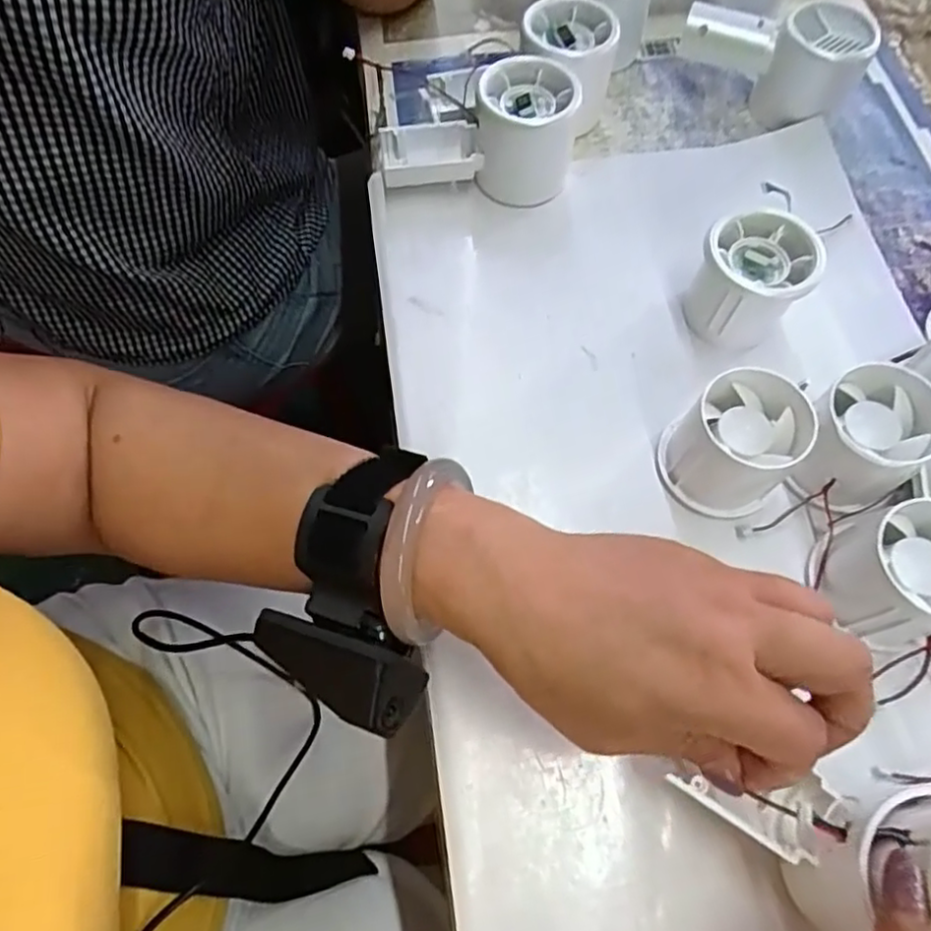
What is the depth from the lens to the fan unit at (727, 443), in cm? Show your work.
Edge pixels: (794, 383), (678, 502)
Real size across the line of sight ≈ 7.8 cm
Size in pixels = √((794 - 678)² + (502 - 383)²) = 166 px
Focal length ≈ 650 px
Depth = focal length × real size / size in pixels = 650 × 7.8 / 166 = 30.5 cm
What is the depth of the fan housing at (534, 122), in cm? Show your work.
Edge pixels: (524, 55), (524, 207)
Real size across the line of sight ≈ 9.0 cm
Size in pixels = 207 - 55 = 152 px
Depth = focal length × real size / size in pixels = 650 × 9.0 / 152 = 38.5 cm
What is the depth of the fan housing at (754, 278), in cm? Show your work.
Edge pixels: (802, 220), (692, 331)
Real size across the line of sight ≈ 8.2 cm
Size in pixels = √((802 - 692)² + (331 - 220)²) = 156 px
Depth = focal length × real size / size in pixels = 650 × 8.2 / 156 = 34.2 cm
